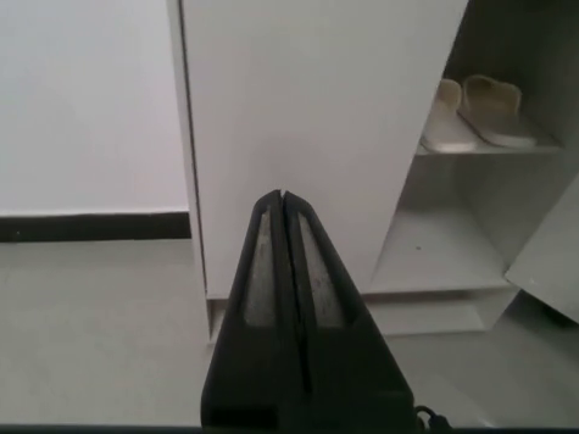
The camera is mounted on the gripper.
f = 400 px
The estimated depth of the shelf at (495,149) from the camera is 0.586 meters.
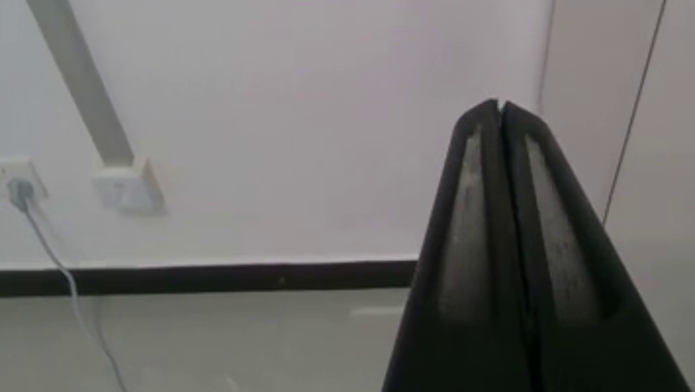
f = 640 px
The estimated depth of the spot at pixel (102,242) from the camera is 1.141 meters.
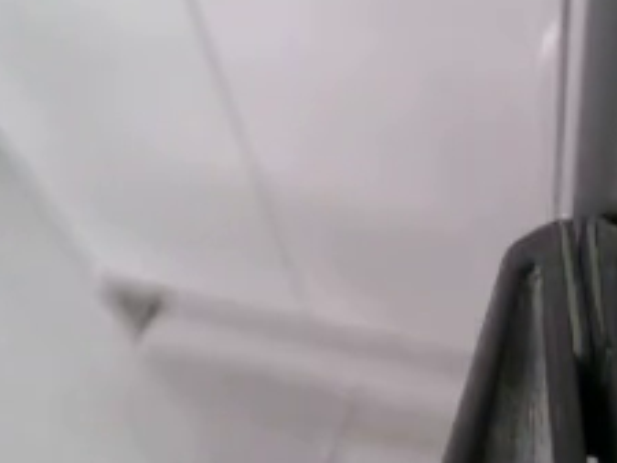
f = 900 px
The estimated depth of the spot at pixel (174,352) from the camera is 1.198 meters.
